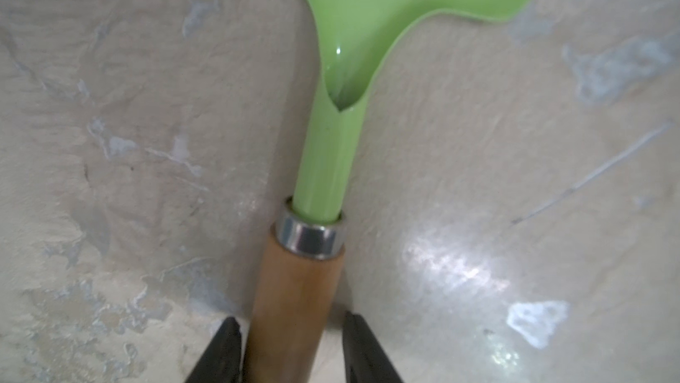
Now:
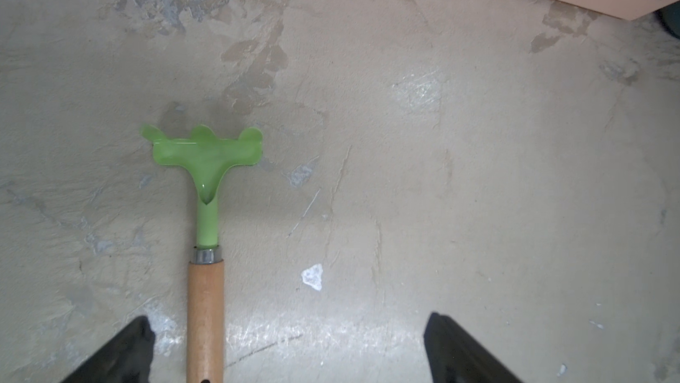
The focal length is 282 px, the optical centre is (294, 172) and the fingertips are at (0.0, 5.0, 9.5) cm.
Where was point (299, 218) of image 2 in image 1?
[562, 190]
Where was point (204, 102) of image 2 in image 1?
out of view
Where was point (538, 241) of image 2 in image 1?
out of view
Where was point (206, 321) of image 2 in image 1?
[283, 368]
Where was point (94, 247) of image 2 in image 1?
[105, 146]
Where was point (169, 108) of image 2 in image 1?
out of view
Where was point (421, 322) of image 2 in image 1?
out of view
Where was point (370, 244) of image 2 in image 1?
out of view
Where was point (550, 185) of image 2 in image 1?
out of view
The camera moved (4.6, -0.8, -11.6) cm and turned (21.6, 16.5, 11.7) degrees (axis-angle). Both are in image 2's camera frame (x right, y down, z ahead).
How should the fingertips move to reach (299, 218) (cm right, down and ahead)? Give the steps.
Same point in image 1: (562, 190)
Lens distortion: small
Without the rotation = (562, 190) rotated by (-21.6, -16.5, -11.7) degrees = (456, 247)
Disparity in x = 456 - 299 = 157 px
Pixels from centre = 456 - 294 = 162 px
Depth = (focal length * move right - pixels from centre * move ahead) / disparity = (282 * 4.6 - 162 * (-11.6)) / 157 = (1297.2 - (-1879.2)) / 157 = 3176.4 / 157 = 20.2 cm
Right of the camera ~ 0.4 cm
Down from the camera ~ 3.1 cm
From the fingertips = (right, down, depth) - fingertips = (0.4, 3.1, 20.2) - (0.0, 5.0, 9.5) = (0.4, -1.9, 10.7) cm
Between the fingers? no
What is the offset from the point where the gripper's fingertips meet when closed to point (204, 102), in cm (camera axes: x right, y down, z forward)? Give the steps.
Same point in image 1: out of view, so can't triangulate
Depth by eye ~ 20.0 cm
Right of the camera ~ -6.3 cm
Down from the camera ~ -4.6 cm
From the fingertips = (right, down, depth) - fingertips = (-6.3, -4.6, 20.0) - (0.0, 5.0, 9.5) = (-6.3, -9.6, 10.5) cm
Between the fingers? no
